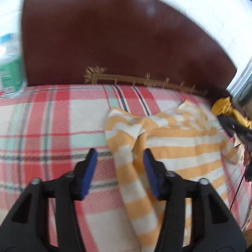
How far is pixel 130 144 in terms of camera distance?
0.166 m

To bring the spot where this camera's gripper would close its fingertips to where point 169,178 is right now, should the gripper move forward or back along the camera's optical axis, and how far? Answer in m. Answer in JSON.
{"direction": "back", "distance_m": 0.054}

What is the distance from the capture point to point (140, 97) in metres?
0.272

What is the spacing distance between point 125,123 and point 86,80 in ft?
0.524

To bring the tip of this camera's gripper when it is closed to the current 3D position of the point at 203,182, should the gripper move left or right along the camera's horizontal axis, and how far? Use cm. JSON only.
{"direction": "right", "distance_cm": 6.6}

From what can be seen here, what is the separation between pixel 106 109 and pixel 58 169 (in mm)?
137

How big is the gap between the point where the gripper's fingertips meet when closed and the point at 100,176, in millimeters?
50

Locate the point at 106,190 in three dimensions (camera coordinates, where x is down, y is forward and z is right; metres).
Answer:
(0.086, 0.141, -0.025)

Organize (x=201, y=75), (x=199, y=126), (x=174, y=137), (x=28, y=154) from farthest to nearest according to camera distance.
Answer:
(x=201, y=75), (x=199, y=126), (x=174, y=137), (x=28, y=154)

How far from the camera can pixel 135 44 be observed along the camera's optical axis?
0.734ft

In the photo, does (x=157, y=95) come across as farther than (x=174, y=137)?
Yes

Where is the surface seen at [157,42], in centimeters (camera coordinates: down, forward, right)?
(-20.0, 22.9, 8.0)

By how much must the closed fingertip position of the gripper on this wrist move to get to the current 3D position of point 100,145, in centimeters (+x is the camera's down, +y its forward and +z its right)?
(-0.1, 4.5, -3.2)

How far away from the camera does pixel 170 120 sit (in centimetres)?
23.5

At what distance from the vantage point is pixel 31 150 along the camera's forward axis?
132 millimetres

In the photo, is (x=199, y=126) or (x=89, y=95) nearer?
(x=89, y=95)

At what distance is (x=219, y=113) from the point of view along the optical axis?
355 mm

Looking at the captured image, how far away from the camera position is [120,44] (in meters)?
0.218

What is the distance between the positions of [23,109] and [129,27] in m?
0.270

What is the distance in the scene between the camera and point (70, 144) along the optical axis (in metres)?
0.160

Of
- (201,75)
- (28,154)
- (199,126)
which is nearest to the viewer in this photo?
(28,154)

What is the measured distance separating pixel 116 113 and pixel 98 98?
0.173 feet

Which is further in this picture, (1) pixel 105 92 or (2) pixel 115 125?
(1) pixel 105 92

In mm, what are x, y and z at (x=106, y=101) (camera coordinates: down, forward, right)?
(-50, 232, -40)

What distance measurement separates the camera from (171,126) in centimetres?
23.7

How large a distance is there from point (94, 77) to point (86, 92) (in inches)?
2.38

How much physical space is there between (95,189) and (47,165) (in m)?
0.074
